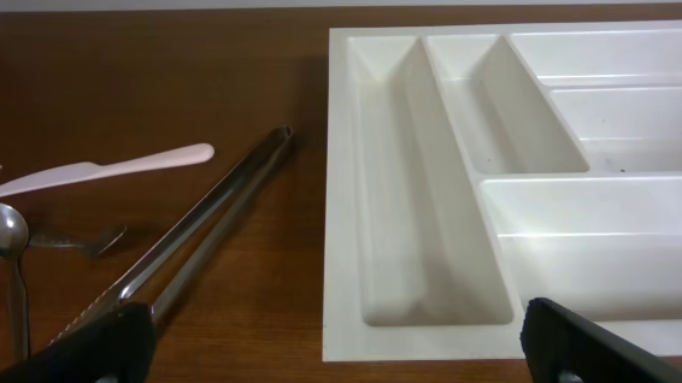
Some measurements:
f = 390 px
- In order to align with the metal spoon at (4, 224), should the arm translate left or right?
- Left.
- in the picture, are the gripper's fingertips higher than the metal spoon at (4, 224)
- No.
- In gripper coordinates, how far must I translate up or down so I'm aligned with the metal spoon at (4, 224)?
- Down 7.1 cm.
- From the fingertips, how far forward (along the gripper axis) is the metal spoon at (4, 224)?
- 15.5 cm.
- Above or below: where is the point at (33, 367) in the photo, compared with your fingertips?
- Below.
